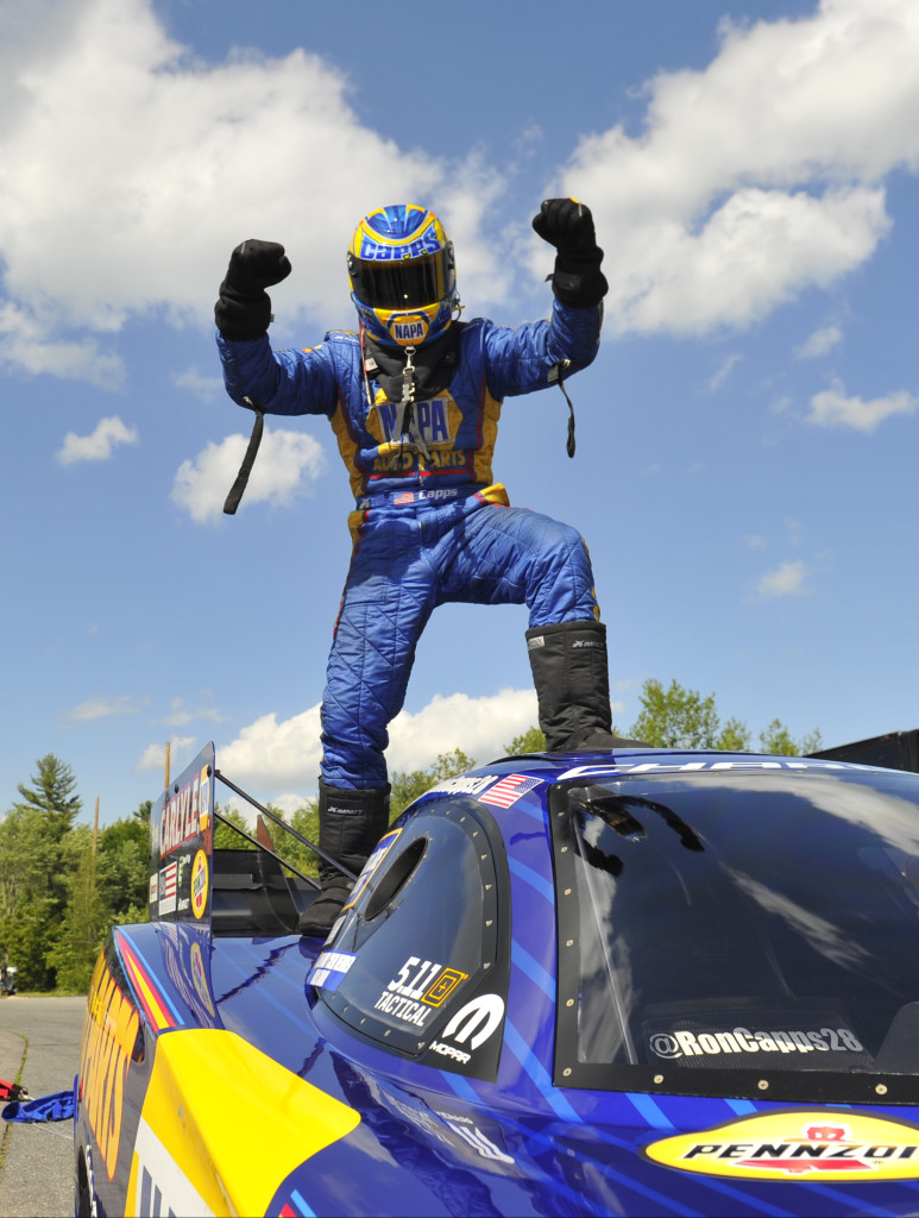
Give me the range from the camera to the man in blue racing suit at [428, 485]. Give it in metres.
approx. 4.14 m
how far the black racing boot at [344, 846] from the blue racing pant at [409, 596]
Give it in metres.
approx. 0.63 m
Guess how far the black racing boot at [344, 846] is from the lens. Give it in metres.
approx. 4.00 m
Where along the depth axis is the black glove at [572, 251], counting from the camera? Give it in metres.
approx. 3.80 m
